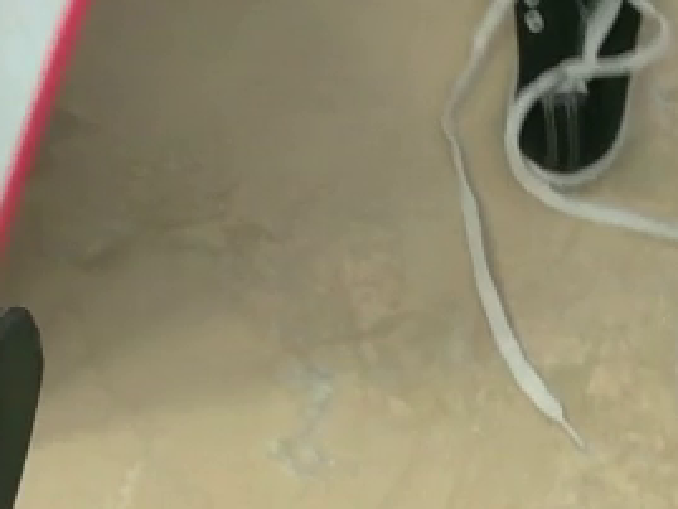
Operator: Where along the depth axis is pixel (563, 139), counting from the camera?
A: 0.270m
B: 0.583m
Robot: B
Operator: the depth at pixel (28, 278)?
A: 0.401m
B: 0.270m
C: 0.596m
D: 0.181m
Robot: C
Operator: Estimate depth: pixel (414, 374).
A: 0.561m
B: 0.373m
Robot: A
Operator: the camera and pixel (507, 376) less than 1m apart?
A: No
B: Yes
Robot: B
